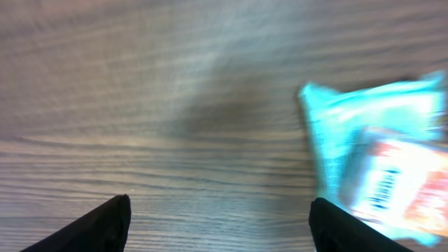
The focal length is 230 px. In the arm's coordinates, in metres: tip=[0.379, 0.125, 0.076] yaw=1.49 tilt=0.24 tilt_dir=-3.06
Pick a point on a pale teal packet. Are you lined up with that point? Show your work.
Pale teal packet: at (400, 106)
Going straight down, the gripper lands at: (226, 150)
Offset right in the image: about 0.101 m
Offset up in the image: about 0.039 m
Image right, in the arm's axes = (cos(yaw), sin(yaw)) = (cos(1.49), sin(1.49)) = (0.081, 0.997)
Image up, in the arm's axes = (-sin(yaw), cos(yaw)) = (-0.997, 0.081)
Move = offset right * image right + offset up * image up = 0.101 * (0.081, 0.997) + 0.039 * (-0.997, 0.081) = (-0.031, 0.104) m
Target = tip + move = (0.379, 0.125) + (-0.031, 0.104) = (0.348, 0.229) m
Distance to move = sqrt((-0.031)^2 + 0.104^2) = 0.109 m
Lined up (within 0.02 m)? 0.109 >= 0.02, so no
